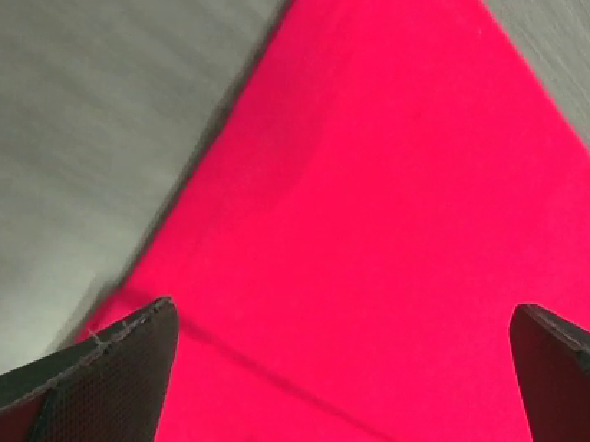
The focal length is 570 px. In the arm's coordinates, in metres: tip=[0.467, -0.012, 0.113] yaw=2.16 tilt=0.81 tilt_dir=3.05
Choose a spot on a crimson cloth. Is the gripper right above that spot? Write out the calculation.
Crimson cloth: at (394, 190)
Where the gripper would land: (217, 234)
Offset right in the image ≈ 0.087 m
Offset up in the image ≈ 0.010 m
Image right, in the arm's axes = (cos(yaw), sin(yaw)) = (cos(2.16), sin(2.16)) = (-0.556, 0.831)
Image up, in the arm's axes = (-sin(yaw), cos(yaw)) = (-0.831, -0.556)
Move = offset right × image right + offset up × image up = 0.087 × (-0.556, 0.831) + 0.010 × (-0.831, -0.556) = (-0.057, 0.067) m
Goal = tip + move = (0.467, -0.012) + (-0.057, 0.067) = (0.410, 0.055) m
Length of the move = √((-0.057)² + 0.067²) = 0.088 m
Lined up (within 0.02 m)? 0.088 ≥ 0.02, so no
